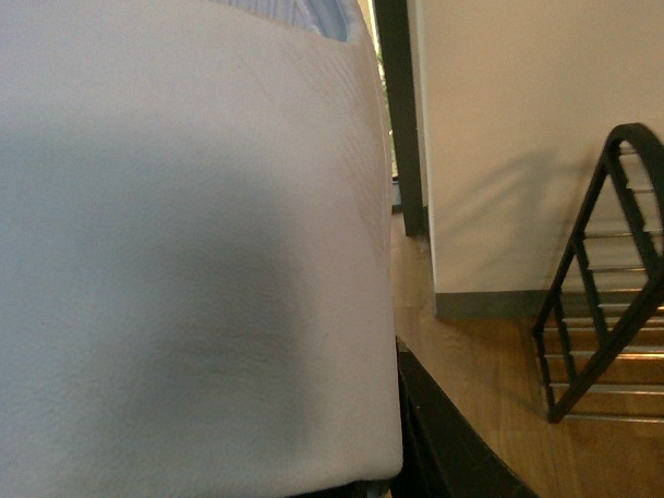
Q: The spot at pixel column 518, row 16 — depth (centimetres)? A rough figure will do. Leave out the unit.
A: 41
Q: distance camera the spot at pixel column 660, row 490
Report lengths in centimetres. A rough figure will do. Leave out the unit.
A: 62
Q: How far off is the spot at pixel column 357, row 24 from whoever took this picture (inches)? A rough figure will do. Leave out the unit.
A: 3
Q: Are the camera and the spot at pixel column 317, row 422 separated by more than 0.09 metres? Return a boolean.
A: false
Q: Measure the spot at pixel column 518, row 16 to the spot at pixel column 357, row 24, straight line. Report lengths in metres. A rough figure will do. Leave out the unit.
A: 0.41
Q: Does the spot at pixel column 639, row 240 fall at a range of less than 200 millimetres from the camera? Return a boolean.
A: false
